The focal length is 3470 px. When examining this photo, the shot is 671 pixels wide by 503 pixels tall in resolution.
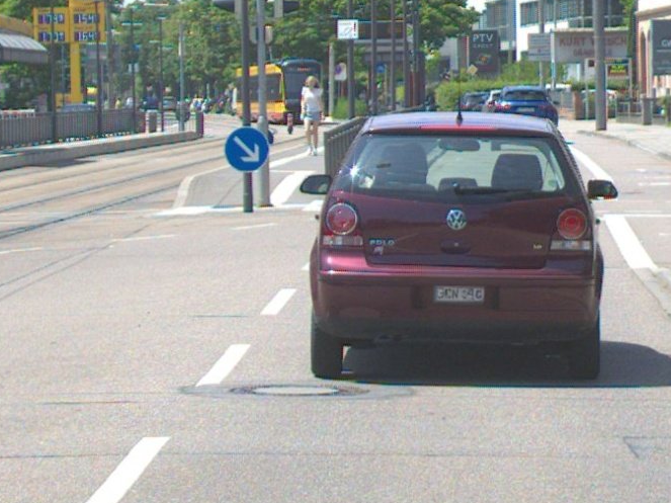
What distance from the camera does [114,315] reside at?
81.2ft

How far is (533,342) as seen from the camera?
1823 centimetres

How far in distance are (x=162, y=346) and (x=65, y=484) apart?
24.2 ft

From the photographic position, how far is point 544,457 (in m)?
15.1

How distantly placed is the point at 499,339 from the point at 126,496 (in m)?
4.95

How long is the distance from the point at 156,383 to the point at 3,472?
14.2 ft

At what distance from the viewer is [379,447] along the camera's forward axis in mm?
15525

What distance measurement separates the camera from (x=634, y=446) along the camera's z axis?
15.8 metres

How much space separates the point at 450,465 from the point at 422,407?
8.89 feet

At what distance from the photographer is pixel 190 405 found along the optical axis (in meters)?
17.4

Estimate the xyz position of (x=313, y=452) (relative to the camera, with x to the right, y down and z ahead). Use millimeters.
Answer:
(-97, 881, 15358)

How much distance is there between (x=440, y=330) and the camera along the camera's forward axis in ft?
59.7

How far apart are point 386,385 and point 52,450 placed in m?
3.73

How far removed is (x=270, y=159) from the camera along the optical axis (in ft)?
149

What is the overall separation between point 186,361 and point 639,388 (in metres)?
3.11

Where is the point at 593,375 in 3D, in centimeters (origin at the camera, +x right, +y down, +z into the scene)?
(144, 69, 1937)

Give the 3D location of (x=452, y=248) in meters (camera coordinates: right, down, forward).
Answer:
(0.62, -0.02, 18.22)

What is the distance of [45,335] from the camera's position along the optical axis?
74.4 feet
